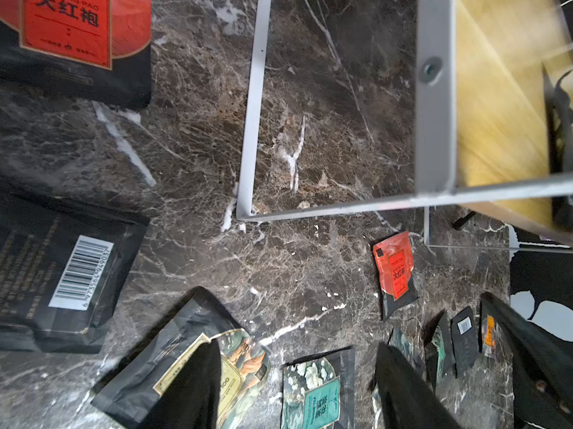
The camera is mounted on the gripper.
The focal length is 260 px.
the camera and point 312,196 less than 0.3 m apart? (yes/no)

yes

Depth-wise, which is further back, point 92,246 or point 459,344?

The more distant is point 459,344.

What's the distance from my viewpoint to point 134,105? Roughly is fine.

Maybe 0.17 m.

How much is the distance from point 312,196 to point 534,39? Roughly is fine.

Around 0.18 m.

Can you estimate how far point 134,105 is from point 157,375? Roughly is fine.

About 0.16 m apart.

